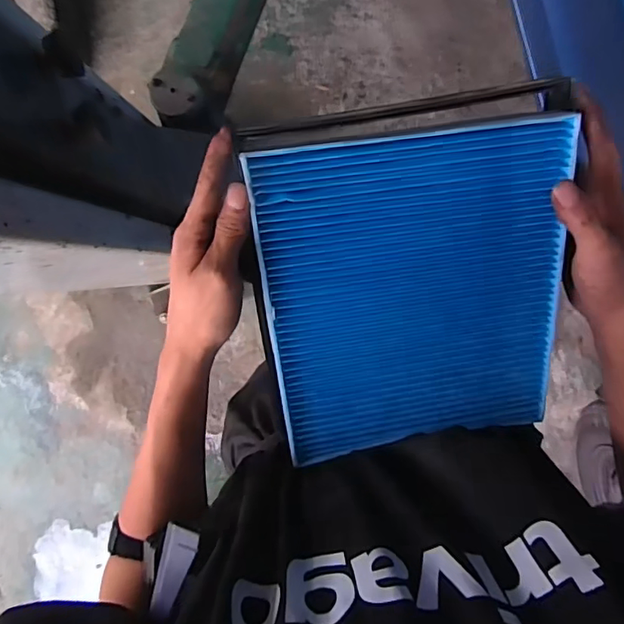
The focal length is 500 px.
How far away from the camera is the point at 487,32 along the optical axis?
4.548ft

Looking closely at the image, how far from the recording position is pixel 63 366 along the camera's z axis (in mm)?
1488

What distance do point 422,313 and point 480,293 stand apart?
4.4 centimetres

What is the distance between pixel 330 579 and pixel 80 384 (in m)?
1.402

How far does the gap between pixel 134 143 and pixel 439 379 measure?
50.4cm

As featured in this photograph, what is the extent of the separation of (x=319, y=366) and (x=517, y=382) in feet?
0.530

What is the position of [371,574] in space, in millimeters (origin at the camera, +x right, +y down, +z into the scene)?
(32, 144, 275)

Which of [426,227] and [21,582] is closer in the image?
[426,227]

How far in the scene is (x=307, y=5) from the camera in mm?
1368

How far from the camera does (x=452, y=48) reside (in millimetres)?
1408

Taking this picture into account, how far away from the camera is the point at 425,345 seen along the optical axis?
389 millimetres

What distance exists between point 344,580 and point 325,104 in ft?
4.324

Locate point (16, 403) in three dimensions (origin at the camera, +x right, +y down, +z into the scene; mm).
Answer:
(-887, 276, 1509)

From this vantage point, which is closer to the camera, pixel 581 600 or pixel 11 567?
pixel 581 600

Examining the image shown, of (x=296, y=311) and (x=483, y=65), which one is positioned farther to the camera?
(x=483, y=65)

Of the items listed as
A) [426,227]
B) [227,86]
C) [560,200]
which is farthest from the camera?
[227,86]

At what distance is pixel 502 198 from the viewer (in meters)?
0.345

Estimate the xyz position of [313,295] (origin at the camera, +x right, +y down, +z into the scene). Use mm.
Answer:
(1, -12, 362)

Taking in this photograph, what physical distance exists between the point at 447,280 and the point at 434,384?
0.281 ft

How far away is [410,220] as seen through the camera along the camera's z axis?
0.355 metres

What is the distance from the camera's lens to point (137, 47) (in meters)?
1.348

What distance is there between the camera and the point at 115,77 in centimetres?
137.5

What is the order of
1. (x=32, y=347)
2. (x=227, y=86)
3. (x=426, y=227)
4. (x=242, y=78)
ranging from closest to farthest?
(x=426, y=227) < (x=227, y=86) < (x=242, y=78) < (x=32, y=347)
